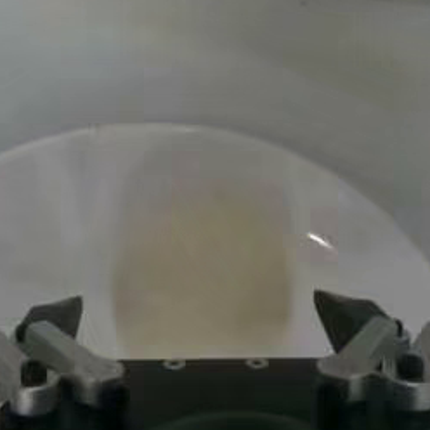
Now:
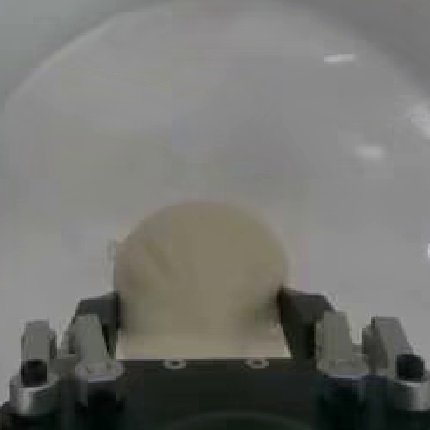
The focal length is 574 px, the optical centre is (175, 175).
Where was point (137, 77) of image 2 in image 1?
[35, 214]
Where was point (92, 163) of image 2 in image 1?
out of view
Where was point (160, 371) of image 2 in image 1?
on the gripper
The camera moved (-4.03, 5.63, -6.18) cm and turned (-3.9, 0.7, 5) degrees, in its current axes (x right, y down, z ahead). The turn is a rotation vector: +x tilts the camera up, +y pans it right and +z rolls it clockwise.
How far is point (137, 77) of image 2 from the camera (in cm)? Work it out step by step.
Same point in image 1: (35, 214)
Lens distortion: small
With the camera's turn undone = (35, 214) rotated by (3.9, -0.7, -5) degrees = (30, 187)
Parallax in y = 187 − 77 = 110 px
Pixels from centre = 187 − 175 = 12 px
Depth = (focal length × move down − pixels from centre × move ahead) / parallax = (574 × 5.63 − 12 × (-6.18)) / 110 = (3231.62 − (-74.16)) / 110 = 3305.78 / 110 = 30.1 cm
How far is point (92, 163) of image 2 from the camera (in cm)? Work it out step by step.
Same point in image 1: out of view, so can't triangulate
Depth by eye ≈ 30.1 cm
